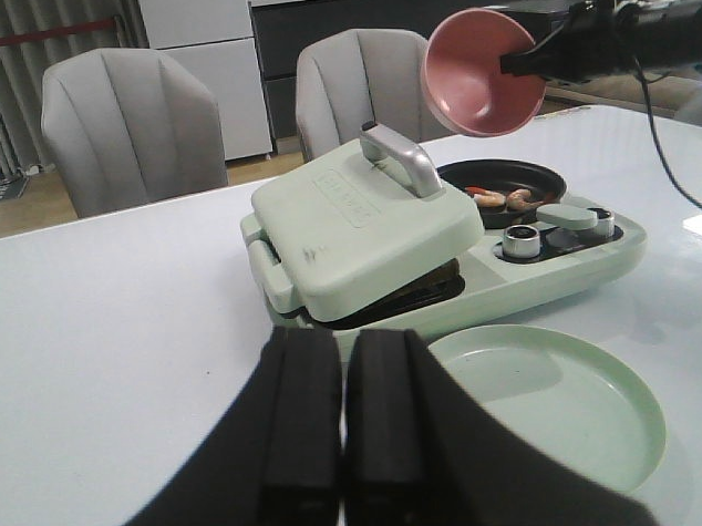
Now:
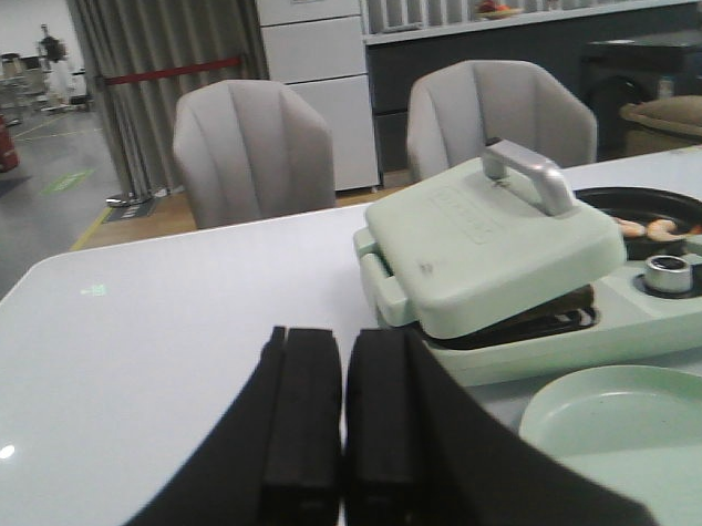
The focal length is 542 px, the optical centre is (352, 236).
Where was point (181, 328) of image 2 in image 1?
[65, 327]
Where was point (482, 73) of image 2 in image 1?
[366, 42]
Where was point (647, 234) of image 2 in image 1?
[507, 203]
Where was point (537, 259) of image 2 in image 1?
[407, 241]
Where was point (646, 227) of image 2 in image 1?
[506, 197]
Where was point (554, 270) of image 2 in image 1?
[422, 250]
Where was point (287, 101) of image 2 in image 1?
[168, 71]
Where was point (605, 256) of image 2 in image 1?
[466, 233]
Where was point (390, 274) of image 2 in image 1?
[277, 260]
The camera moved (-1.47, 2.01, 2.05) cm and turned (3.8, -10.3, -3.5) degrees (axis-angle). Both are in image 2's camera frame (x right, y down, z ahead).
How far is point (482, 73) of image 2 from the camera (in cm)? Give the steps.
Match in image 1: (366, 42)
Lens distortion: small
Without the rotation = (366, 42) rotated by (-3.8, 10.3, 3.5) degrees = (475, 82)
Disparity in y = 82 − 73 = 9 px, too small to triangulate
Depth by eye ≈ 144.0 cm
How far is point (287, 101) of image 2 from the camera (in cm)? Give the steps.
Match in image 1: (168, 71)
Lens distortion: small
Without the rotation = (168, 71) rotated by (-3.8, 10.3, 3.5) degrees = (282, 108)
Disparity in y = 108 − 101 = 7 px, too small to triangulate
Depth by eye ≈ 172.9 cm
